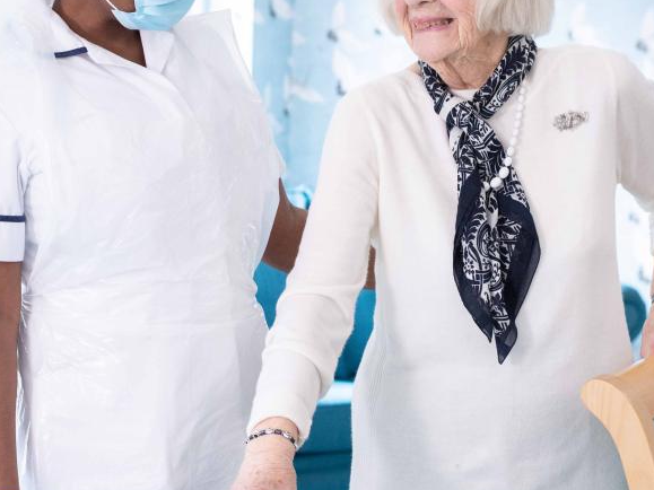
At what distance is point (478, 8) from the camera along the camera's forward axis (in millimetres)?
1492

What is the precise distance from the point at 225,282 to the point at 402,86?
304 mm

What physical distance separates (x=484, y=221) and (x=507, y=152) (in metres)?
0.09

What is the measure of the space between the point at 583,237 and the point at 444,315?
0.55 ft

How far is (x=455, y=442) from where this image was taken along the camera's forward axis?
57.9 inches

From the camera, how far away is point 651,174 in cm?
166

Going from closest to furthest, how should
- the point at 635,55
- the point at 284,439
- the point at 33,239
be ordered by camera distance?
the point at 284,439
the point at 33,239
the point at 635,55

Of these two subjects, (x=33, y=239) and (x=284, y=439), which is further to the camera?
(x=33, y=239)

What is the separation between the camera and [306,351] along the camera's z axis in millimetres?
1388

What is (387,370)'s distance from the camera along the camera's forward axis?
1.50 meters

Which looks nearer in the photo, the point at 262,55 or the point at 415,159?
the point at 415,159

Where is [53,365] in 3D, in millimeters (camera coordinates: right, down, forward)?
(-307, 135, 1554)

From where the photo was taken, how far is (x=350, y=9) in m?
5.02

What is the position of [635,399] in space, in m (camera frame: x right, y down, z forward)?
(0.30, 0.15, 1.38)

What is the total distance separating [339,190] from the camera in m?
1.47

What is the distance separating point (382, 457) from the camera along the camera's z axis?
1512 mm

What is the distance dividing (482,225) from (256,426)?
33 centimetres

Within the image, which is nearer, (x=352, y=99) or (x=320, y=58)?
(x=352, y=99)

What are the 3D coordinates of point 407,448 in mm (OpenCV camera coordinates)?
(85, 217, 1492)

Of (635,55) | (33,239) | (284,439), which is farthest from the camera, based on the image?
(635,55)

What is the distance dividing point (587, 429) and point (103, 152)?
0.61m

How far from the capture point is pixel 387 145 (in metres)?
1.50
